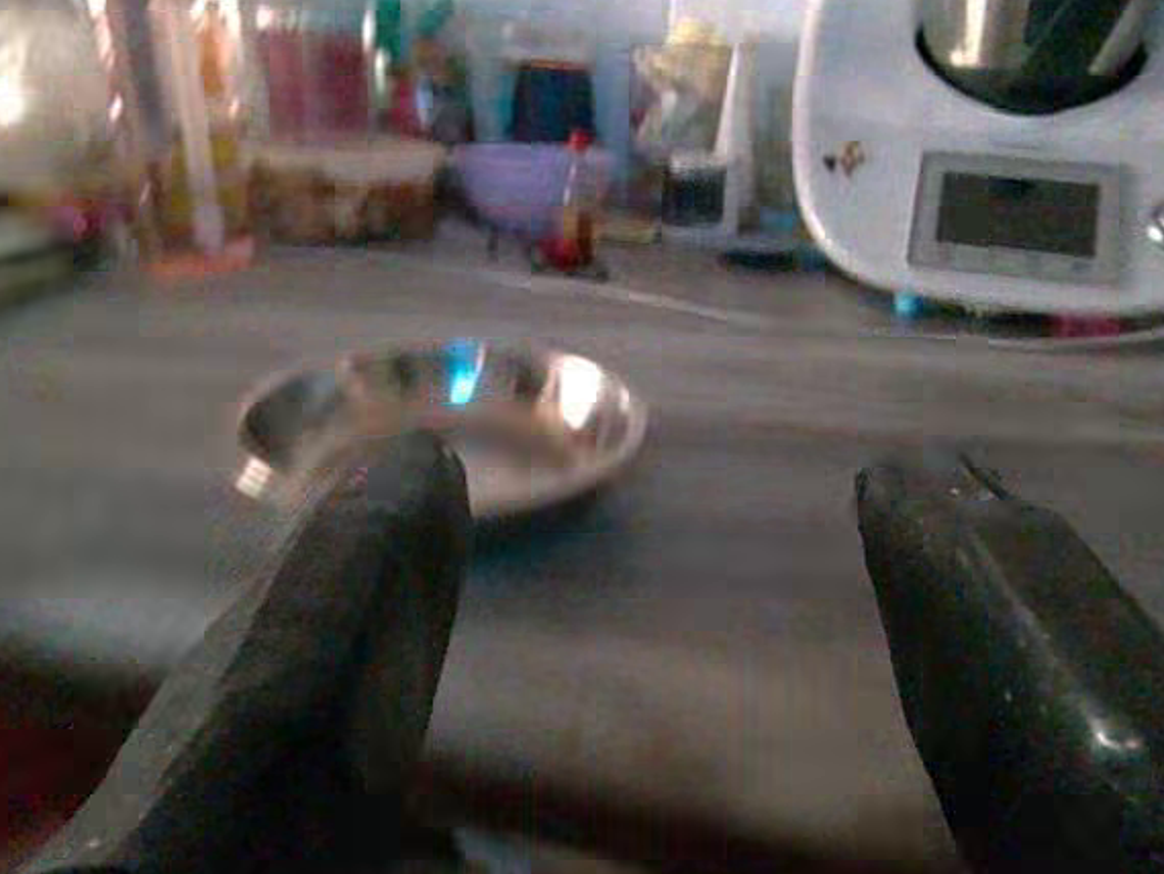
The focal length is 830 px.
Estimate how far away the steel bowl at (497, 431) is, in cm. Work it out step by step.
Physical size ≈ 13.2 cm
Opposite edges: (241, 412), (642, 442)
Size in pixels = √((642 - 241)² + (442 - 412)²) = 402 px
Distance from the camera = focal length × physical size / size in pixels = 830 × 13.2 / 402 = 27.3 cm
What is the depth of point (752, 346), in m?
0.436
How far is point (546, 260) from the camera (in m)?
0.572
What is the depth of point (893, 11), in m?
0.544
